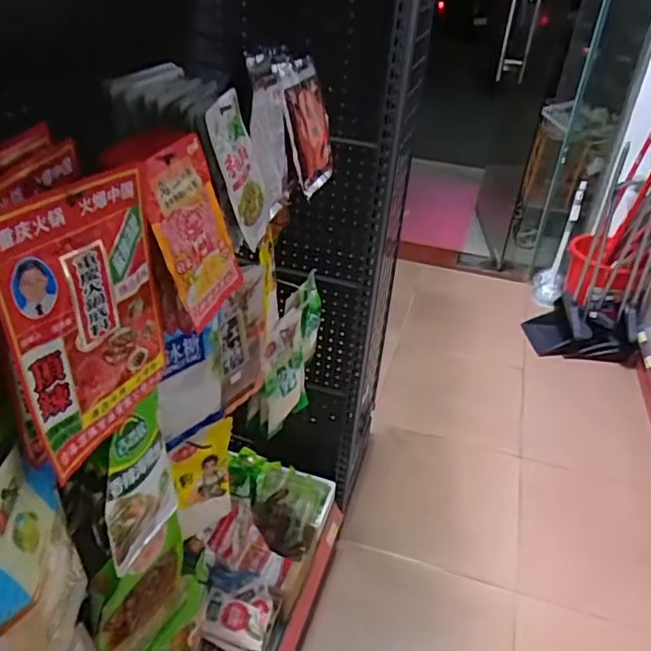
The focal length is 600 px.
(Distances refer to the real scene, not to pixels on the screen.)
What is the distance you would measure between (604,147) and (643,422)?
1.25m

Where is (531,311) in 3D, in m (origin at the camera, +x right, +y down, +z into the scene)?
(0.804, -0.055, 2.332)

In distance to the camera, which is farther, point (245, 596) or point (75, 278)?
point (245, 596)

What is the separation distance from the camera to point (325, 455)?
4.944ft

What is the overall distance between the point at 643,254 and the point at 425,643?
157.0 centimetres

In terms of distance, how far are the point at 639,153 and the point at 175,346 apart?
6.688 feet

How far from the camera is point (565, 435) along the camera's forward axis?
1850 millimetres

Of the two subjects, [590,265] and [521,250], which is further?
[521,250]

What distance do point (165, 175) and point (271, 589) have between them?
89.7cm

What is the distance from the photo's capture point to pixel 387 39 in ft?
2.96

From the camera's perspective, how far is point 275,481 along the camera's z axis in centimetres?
133.9

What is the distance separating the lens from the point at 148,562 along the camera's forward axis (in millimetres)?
697

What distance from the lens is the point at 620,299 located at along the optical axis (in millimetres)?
2156

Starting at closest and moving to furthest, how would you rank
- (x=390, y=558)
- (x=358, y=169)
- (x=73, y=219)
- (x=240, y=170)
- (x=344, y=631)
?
(x=73, y=219) → (x=240, y=170) → (x=358, y=169) → (x=344, y=631) → (x=390, y=558)

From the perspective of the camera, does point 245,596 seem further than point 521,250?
No

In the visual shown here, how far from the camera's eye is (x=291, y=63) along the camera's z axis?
77.3cm

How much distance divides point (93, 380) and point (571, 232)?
7.244 ft

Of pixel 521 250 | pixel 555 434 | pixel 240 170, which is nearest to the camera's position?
pixel 240 170

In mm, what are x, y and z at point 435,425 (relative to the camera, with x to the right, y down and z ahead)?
(344, 311, 1860)

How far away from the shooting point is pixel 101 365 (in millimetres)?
481

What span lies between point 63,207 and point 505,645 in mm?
1355

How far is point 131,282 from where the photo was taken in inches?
19.39

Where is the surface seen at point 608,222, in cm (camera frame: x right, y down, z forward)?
(108.0, -39.1, 227.2)
